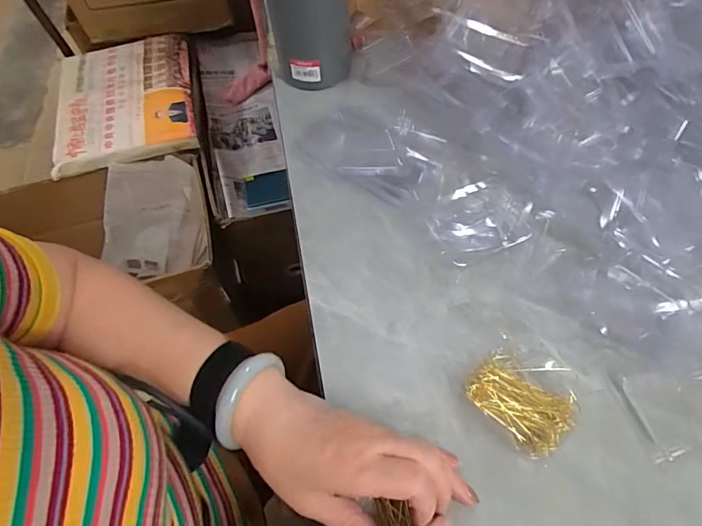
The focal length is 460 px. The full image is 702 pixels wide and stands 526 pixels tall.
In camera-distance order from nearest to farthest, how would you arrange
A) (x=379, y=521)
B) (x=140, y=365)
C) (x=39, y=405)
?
1. (x=39, y=405)
2. (x=379, y=521)
3. (x=140, y=365)

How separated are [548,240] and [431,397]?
0.586 feet

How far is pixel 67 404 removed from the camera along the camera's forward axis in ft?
0.83

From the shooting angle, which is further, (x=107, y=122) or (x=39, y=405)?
(x=107, y=122)

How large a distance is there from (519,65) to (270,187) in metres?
0.57

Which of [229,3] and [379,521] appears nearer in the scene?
[379,521]

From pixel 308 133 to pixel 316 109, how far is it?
39 mm

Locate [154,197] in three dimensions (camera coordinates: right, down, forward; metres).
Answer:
(-0.436, -0.145, 1.017)

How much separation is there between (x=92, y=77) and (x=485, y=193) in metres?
0.98

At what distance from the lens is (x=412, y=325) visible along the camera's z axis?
0.38 metres

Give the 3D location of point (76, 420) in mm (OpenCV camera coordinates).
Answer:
(-151, 87, 253)

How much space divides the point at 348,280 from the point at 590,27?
0.31 m

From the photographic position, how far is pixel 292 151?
487 millimetres

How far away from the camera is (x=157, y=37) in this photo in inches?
42.11

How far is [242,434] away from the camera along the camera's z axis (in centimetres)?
29.6

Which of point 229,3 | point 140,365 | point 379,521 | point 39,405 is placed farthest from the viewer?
point 229,3

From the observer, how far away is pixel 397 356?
14.30 inches

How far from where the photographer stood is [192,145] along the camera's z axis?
0.93 meters

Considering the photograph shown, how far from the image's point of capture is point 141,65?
3.339ft

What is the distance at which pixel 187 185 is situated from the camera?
1.00 meters

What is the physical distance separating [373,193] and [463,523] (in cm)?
27.4

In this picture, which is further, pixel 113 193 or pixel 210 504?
pixel 113 193

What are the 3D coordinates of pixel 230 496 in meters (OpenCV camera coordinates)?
(-0.109, 0.210, 0.412)
